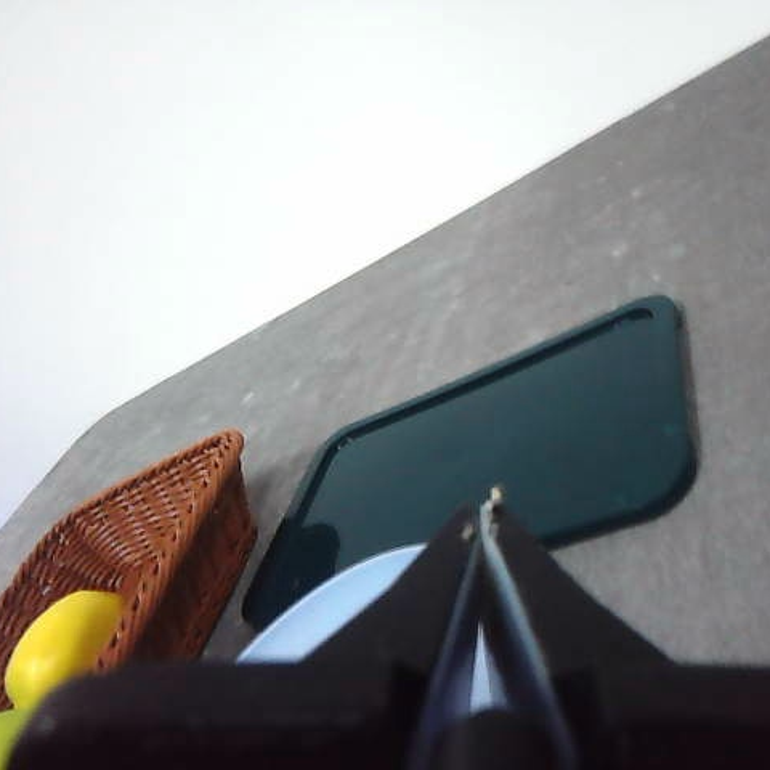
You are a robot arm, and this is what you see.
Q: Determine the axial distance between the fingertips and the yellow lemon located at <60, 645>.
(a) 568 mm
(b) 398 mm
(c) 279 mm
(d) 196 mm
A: (d)
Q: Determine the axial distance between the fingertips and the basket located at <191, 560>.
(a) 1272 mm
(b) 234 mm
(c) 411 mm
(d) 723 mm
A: (b)
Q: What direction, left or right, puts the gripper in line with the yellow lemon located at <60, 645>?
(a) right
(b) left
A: (b)
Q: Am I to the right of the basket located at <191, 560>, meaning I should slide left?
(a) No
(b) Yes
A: (b)
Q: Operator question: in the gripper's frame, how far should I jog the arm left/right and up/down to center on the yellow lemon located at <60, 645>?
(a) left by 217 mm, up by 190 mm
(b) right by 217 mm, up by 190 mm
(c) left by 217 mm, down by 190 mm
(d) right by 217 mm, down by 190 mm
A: (c)
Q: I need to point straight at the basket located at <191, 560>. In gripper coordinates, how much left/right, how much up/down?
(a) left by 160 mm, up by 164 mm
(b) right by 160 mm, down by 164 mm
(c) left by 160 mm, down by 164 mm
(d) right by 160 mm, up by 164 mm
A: (c)
